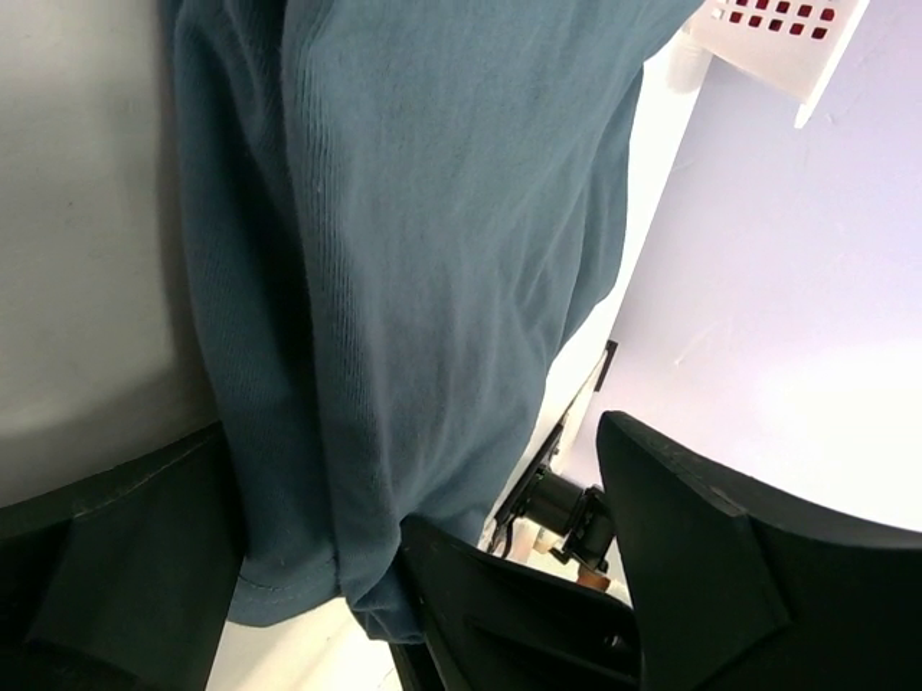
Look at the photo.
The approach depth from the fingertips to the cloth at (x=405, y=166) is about 0.8 in.
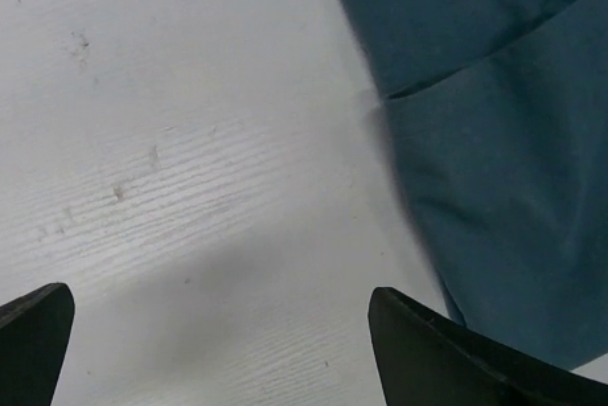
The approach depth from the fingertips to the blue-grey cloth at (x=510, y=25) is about 7.6 in.
